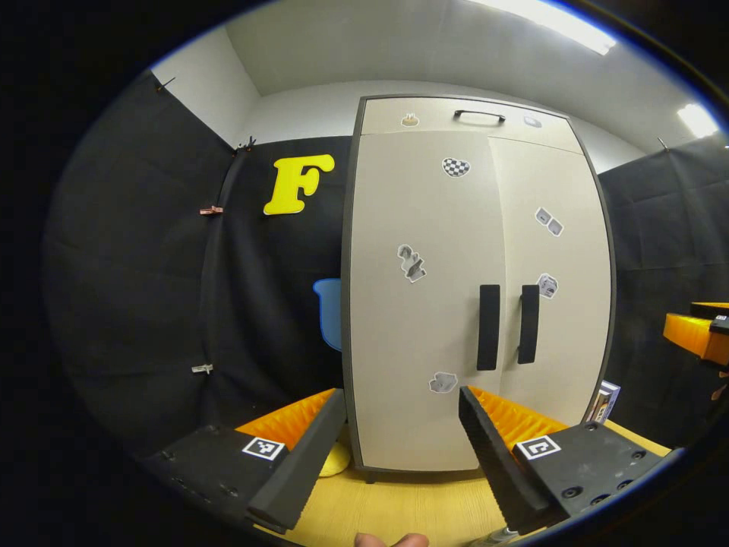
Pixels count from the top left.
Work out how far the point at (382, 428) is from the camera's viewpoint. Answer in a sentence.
It's 35.8 cm away.
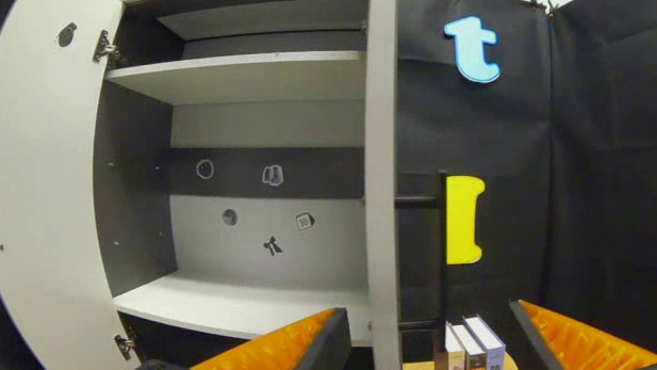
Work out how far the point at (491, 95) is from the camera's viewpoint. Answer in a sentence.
It's 96.2 cm away.
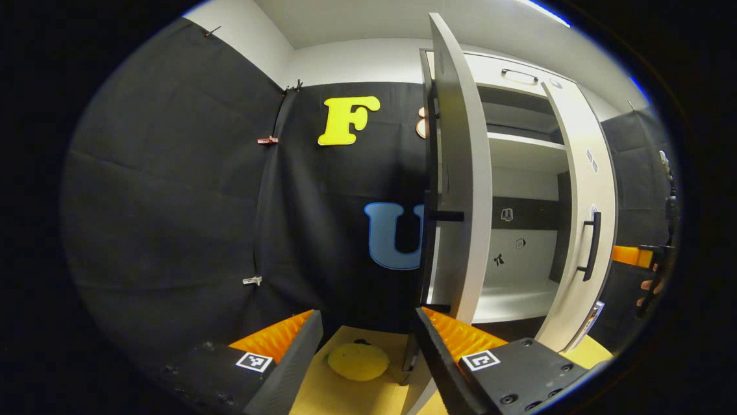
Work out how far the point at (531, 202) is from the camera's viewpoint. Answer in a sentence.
It's 56.0 cm away.
